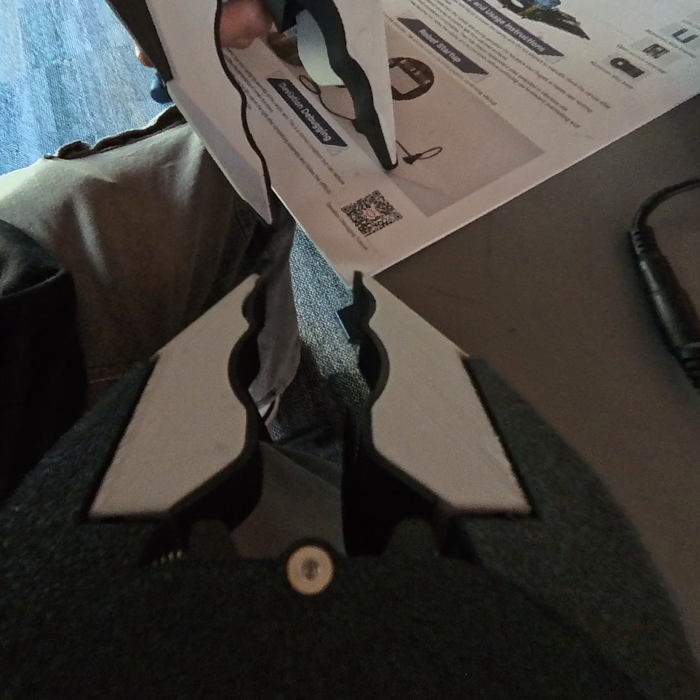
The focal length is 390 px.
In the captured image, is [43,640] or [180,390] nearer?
[43,640]

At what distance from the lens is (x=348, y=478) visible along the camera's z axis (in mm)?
124

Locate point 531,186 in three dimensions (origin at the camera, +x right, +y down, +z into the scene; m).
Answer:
(0.081, -0.075, 0.182)

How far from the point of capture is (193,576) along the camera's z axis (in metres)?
0.052

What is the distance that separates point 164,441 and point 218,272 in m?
0.328

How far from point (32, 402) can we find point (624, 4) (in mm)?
418

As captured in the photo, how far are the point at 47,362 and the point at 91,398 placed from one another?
0.038m

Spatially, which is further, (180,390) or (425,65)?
(425,65)

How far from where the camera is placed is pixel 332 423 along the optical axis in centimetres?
84.4

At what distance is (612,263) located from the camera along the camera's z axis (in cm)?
16.8

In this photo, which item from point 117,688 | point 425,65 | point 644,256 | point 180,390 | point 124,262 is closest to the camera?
point 117,688

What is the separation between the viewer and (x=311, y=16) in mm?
161

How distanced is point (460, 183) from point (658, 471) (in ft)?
0.433

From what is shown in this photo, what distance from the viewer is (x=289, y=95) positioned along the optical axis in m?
0.203

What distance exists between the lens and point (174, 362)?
9.0 cm

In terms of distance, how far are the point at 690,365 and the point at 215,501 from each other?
15.8 cm

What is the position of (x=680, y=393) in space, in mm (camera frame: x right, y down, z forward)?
(112, 14, 149)

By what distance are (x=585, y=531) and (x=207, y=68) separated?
0.171 meters

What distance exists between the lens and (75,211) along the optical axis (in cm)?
31.4

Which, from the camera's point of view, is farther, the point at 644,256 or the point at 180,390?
the point at 644,256

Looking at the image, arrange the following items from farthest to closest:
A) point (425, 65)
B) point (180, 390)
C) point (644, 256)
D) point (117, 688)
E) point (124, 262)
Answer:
point (124, 262)
point (425, 65)
point (644, 256)
point (180, 390)
point (117, 688)

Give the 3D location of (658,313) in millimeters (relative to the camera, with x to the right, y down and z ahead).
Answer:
(110, -14, 154)

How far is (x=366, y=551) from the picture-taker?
11.5cm
